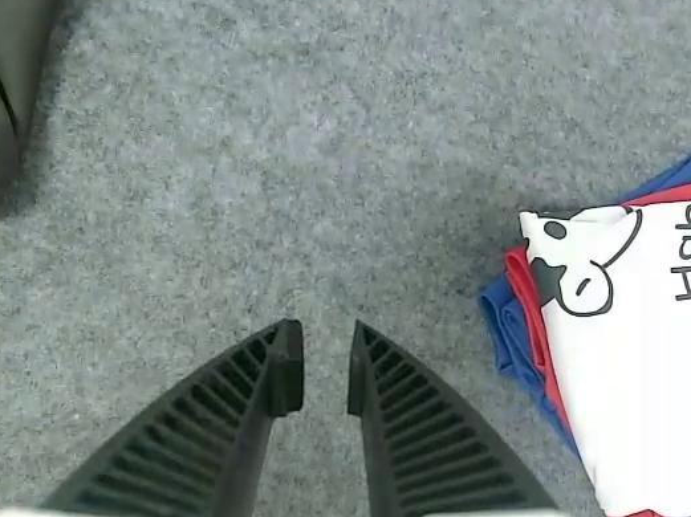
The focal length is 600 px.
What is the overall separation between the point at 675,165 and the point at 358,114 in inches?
7.69

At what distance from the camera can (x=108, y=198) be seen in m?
0.276

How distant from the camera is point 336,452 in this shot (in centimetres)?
29.0

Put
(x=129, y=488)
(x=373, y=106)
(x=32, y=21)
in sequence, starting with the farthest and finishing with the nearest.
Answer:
1. (x=373, y=106)
2. (x=32, y=21)
3. (x=129, y=488)

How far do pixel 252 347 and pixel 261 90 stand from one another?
0.201 m

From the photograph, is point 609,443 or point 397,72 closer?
point 609,443

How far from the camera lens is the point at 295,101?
301mm

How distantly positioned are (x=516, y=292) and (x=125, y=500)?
24.9cm

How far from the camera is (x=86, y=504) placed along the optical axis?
0.081 meters

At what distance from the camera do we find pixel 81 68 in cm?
27.8

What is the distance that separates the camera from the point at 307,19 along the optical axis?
1.004 feet

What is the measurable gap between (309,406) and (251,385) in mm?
182

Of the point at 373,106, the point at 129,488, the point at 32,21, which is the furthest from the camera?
the point at 373,106

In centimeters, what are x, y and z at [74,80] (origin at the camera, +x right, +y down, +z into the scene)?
(-12.6, -8.3, 27.7)

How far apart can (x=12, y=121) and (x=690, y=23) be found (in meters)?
0.383

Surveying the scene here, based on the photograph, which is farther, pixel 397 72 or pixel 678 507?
pixel 397 72

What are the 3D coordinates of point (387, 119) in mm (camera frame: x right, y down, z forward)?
(22, -73, 313)

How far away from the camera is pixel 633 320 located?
0.914 ft

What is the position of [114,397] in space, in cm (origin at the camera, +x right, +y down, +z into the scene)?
(-10.3, 6.2, 26.9)

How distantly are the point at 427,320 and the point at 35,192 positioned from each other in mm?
197

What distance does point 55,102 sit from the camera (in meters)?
0.274

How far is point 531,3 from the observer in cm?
34.0
